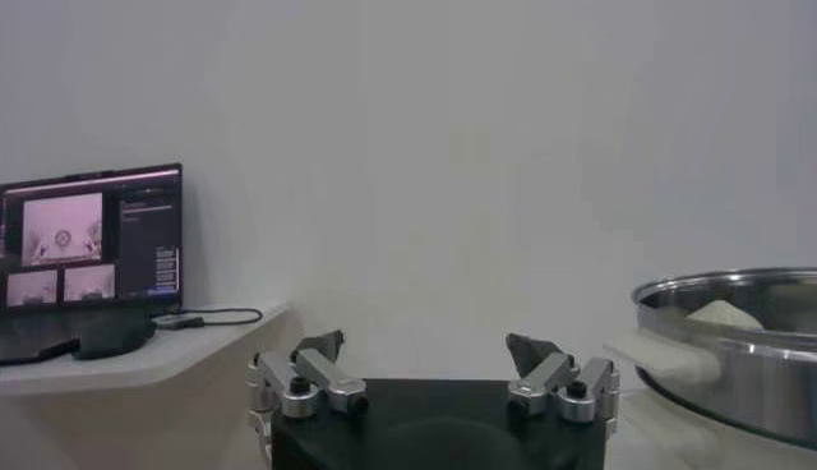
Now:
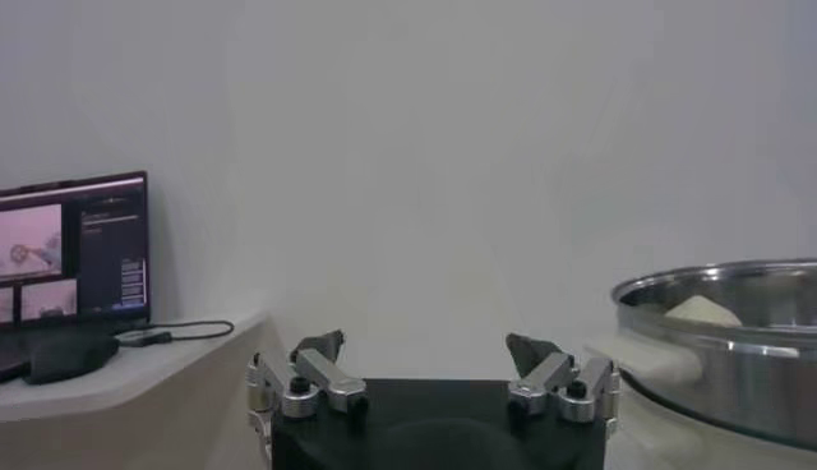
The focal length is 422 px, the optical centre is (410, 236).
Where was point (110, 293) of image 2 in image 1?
[145, 278]
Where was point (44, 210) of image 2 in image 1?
[86, 198]
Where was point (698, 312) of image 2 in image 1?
[720, 315]
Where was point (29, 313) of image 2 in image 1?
[71, 295]
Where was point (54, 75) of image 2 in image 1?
[98, 70]
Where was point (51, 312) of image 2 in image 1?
[91, 294]
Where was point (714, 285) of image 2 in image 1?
[736, 290]
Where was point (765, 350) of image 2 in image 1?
[786, 354]
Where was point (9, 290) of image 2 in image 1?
[53, 272]
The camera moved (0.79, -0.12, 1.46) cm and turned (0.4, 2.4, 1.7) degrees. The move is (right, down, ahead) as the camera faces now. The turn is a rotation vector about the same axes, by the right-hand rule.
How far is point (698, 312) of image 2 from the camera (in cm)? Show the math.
In image 1: (720, 315)
Lens distortion: small
Corrected for the turn = (720, 315) rotated by (-0.4, -2.4, -1.7) degrees = (696, 307)
Disparity in y = 307 − 312 = -5 px, too small to triangulate
Estimated depth ≈ 41.8 cm
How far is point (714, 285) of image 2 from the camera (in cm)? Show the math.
In image 1: (736, 290)
Lens distortion: small
Corrected for the turn = (736, 290) rotated by (-0.4, -2.4, -1.7) degrees = (710, 282)
Disparity in x = 710 − 714 = -4 px, too small to triangulate
Estimated depth ≈ 45.9 cm
